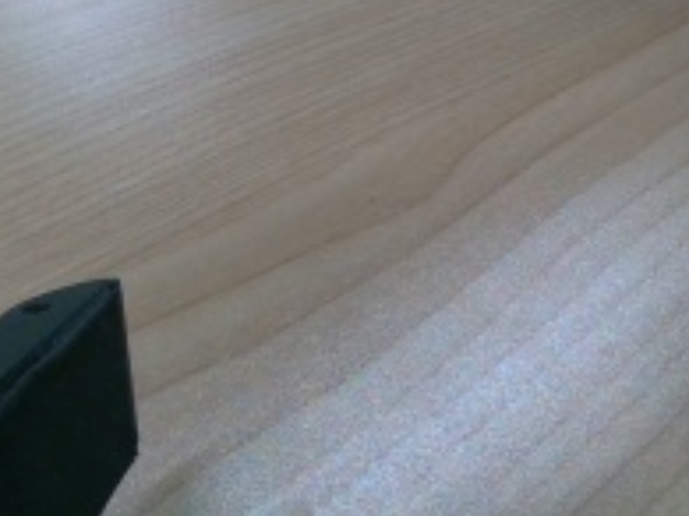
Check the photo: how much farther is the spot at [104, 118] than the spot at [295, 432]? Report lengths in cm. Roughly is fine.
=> 4 cm
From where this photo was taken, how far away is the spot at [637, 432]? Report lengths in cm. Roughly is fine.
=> 12 cm
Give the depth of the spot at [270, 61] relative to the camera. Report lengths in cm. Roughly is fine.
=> 17 cm
